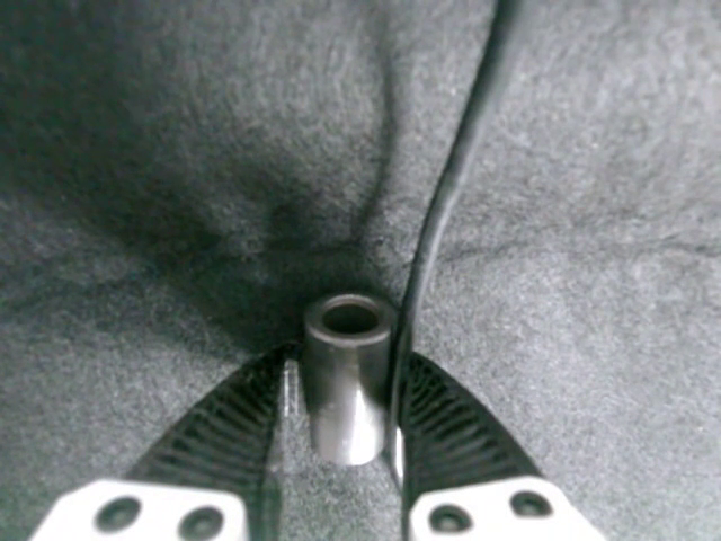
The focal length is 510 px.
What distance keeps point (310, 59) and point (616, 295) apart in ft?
0.305

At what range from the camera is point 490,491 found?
0.260 ft

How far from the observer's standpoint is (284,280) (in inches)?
4.87

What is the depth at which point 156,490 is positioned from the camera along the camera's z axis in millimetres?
77

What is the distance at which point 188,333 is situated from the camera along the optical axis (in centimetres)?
12.5

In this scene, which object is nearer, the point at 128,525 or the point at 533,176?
the point at 128,525

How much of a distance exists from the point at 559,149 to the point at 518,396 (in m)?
0.067

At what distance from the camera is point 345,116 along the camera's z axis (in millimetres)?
99

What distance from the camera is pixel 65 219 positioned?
11.2cm

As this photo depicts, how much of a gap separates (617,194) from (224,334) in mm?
97

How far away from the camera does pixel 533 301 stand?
129 mm

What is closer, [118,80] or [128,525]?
[128,525]

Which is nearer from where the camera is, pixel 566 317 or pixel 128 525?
pixel 128 525

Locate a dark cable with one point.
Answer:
[451,191]

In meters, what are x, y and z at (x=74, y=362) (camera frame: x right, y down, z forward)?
(-0.067, 0.024, 0.123)

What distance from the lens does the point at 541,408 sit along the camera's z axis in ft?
0.461

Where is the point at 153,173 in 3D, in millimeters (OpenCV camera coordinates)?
(-42, -19, 108)

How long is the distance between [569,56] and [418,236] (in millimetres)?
48
